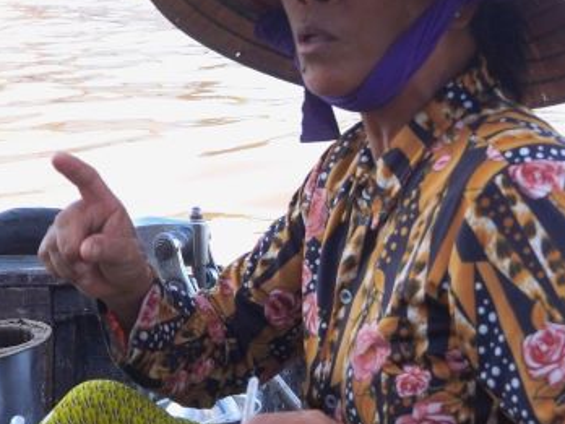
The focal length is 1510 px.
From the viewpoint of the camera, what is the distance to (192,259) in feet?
10.8

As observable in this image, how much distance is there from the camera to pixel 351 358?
1.83m

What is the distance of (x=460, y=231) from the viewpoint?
5.59ft

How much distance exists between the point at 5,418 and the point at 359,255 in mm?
1333

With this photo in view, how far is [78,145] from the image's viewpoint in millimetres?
9379

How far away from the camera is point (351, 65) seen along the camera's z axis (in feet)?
6.15

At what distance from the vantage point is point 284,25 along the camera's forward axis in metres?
2.27

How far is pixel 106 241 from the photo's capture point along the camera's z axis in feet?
6.76

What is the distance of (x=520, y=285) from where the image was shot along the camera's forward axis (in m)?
1.65

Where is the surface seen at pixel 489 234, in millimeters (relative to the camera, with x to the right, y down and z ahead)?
(228, 25, 1679)

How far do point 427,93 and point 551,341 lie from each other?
1.31 feet

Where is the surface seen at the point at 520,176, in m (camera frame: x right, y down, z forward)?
(0.27, -0.04, 1.70)

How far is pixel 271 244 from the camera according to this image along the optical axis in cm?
218

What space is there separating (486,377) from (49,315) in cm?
178

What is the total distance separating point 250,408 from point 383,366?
300mm

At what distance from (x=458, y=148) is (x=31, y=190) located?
649 centimetres

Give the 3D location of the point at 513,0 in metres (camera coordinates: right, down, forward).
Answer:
(0.30, -0.27, 1.96)

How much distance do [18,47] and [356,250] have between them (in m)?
12.7
